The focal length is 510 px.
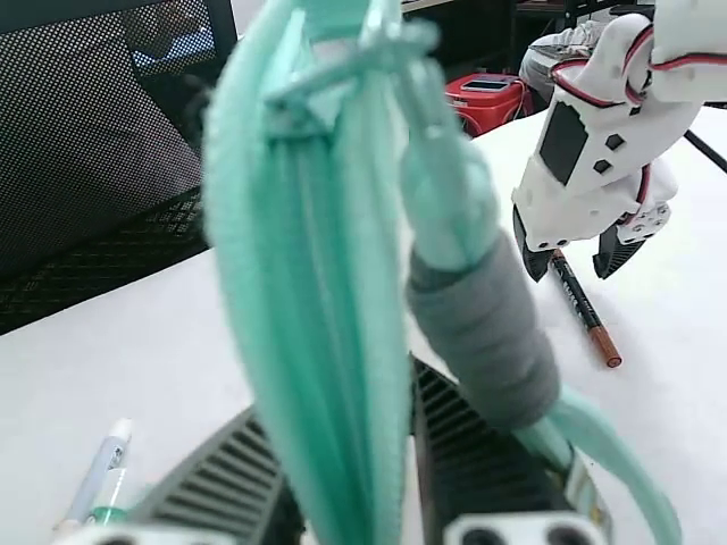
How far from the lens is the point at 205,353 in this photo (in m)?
0.340

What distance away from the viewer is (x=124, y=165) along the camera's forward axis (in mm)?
680

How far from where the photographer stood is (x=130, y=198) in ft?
2.305

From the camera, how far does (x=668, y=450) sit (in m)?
0.241

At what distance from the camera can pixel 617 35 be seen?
0.625 ft

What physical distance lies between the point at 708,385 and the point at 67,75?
2.186 feet

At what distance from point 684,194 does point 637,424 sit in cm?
25.4

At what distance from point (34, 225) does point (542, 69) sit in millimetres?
1735

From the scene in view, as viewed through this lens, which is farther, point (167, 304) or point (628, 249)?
point (167, 304)

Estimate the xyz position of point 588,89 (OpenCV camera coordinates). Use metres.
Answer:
(0.089, -0.073, 0.206)

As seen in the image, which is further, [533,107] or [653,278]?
[533,107]

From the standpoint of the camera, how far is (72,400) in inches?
12.66

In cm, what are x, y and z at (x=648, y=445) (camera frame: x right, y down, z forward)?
(13.4, 8.2, 24.4)

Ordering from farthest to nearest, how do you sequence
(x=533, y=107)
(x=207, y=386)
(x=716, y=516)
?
(x=533, y=107), (x=207, y=386), (x=716, y=516)

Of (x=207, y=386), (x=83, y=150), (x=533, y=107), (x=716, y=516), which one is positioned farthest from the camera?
(x=533, y=107)

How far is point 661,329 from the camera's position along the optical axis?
301 mm

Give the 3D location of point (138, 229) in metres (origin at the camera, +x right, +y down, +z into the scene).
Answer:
(-0.319, -0.060, 0.725)

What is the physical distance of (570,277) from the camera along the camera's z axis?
344 millimetres

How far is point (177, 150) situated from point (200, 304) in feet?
1.310

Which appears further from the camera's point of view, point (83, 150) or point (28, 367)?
point (83, 150)

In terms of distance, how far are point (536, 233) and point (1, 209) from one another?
63.6 centimetres

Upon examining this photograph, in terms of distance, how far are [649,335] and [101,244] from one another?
674 millimetres

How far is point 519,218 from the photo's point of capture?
29.2 centimetres
